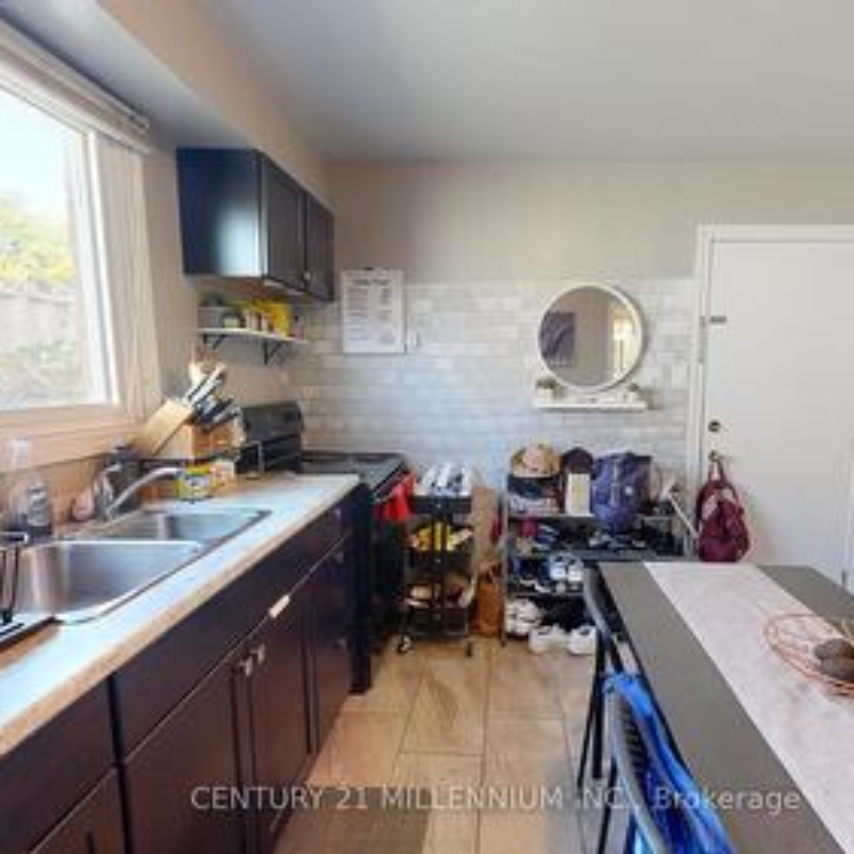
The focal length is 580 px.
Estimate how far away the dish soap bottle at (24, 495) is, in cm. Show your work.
Edges: (29, 441), (29, 538)
Physical span ≈ 23.7 cm
Apparent span = 538 - 441 = 97 px
Distance = focal length · physical span / apparent span = 580 · 23.7 / 97 = 141.7 cm
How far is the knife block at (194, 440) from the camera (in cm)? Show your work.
Edges: (157, 452), (244, 442)
Physical span ≈ 28.0 cm
Apparent span = √((244 - 157)² + (452 - 442)²) = 88 px
Distance = focal length · physical span / apparent span = 580 · 28.0 / 88 = 184.5 cm
